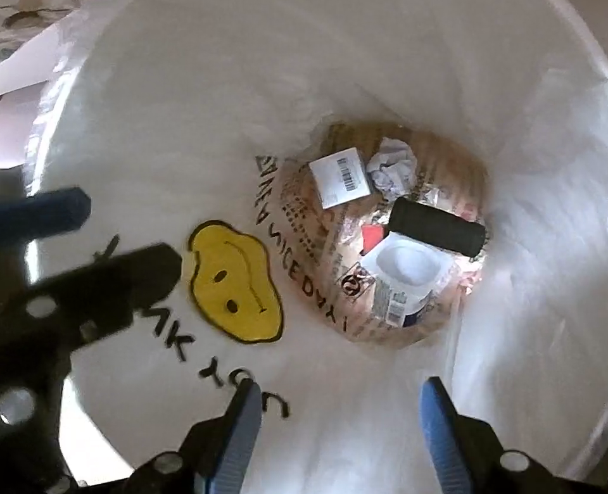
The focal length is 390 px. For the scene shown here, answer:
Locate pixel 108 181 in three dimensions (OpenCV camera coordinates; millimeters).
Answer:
(-104, -37, 187)

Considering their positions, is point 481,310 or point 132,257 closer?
point 132,257

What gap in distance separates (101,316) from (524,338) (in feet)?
0.551

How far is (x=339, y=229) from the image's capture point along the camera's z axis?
0.386 metres

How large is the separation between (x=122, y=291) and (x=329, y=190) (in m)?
0.260

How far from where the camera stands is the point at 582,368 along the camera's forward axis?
9.0cm

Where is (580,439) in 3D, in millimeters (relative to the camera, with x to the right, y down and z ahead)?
(75, 51, 77)

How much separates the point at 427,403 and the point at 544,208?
0.109 m

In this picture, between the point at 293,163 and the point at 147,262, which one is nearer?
the point at 147,262

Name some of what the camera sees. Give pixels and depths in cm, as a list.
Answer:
- yellow smiley (235, 281): 28.8 cm
- lined trash bin (533, 69): 10.5 cm

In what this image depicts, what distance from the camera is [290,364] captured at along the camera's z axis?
269 millimetres

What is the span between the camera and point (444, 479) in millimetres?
80

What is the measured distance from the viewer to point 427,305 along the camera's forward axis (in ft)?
1.063

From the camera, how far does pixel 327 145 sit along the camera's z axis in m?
0.327

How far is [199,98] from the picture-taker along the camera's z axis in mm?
203

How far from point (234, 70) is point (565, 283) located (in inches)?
7.48

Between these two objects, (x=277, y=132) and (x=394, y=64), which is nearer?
(x=394, y=64)

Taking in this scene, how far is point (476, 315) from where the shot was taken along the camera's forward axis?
0.264m
